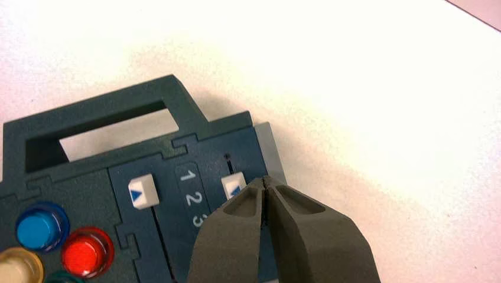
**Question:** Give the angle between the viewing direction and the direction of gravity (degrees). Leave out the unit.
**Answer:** 1

